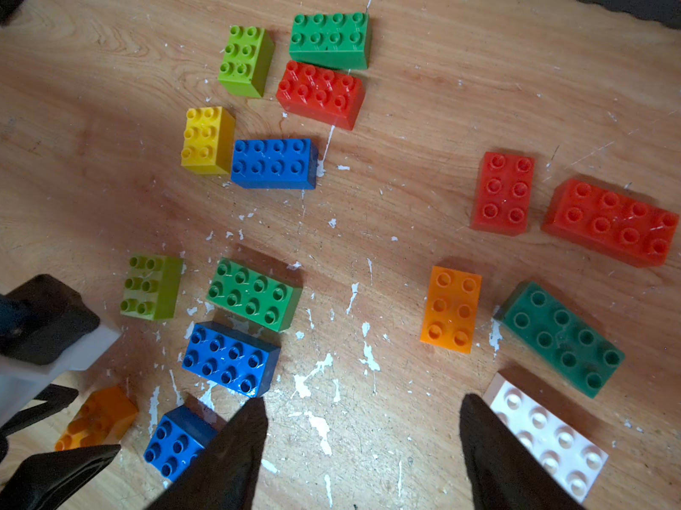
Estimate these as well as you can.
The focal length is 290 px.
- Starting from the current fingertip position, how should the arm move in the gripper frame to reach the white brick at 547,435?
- right: 11 centimetres / down: 8 centimetres / forward: 4 centimetres
